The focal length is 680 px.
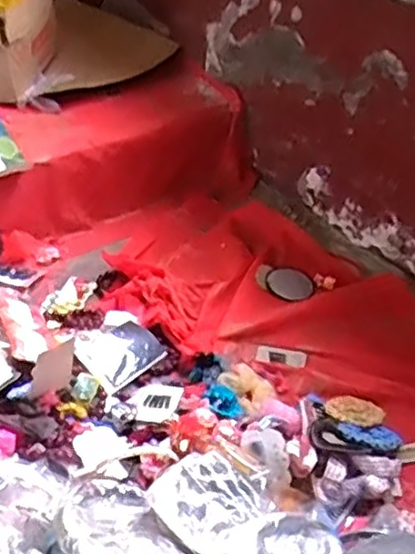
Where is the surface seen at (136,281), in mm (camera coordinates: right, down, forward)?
(-141, 8, 1345)

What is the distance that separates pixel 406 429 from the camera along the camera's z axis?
3.540 feet

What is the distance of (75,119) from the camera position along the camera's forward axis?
1.702 meters

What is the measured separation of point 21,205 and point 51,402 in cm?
55.6

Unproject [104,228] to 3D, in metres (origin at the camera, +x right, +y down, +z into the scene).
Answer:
(-0.239, -0.112, 1.585)

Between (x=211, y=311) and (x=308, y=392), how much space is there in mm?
262

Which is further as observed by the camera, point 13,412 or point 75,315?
point 75,315

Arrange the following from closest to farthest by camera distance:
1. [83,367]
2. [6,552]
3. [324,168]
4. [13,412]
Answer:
[6,552] → [13,412] → [83,367] → [324,168]

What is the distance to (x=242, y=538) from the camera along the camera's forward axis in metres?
0.815

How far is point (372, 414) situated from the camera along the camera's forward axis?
3.622ft

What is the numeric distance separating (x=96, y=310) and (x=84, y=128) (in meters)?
0.565

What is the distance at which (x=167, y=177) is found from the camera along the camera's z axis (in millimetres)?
1737

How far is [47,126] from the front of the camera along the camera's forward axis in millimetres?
1673

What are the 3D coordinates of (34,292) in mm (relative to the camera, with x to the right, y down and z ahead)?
(-349, 32, 1375)

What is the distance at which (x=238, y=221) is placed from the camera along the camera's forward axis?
5.447 feet

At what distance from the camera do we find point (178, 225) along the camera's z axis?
1616mm

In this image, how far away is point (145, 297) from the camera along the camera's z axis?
51.73 inches

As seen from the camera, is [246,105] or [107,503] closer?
[107,503]

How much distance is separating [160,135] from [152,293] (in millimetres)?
564

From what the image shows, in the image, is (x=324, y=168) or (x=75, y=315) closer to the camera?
(x=75, y=315)

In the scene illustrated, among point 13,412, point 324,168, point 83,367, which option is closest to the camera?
point 13,412

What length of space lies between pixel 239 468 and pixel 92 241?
31.94 inches

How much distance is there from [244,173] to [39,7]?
25.87 inches
